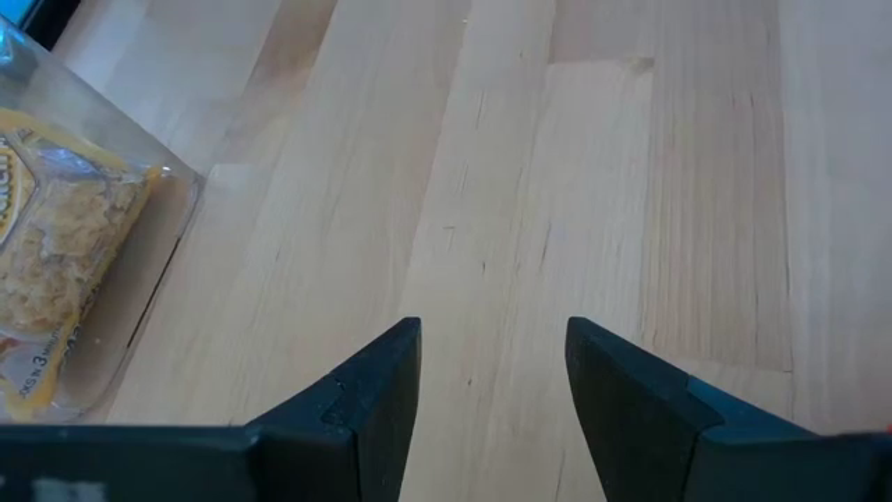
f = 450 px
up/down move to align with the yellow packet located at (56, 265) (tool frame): 2.3 cm down
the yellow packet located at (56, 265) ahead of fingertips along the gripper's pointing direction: 10.4 cm
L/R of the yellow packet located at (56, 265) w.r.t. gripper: left
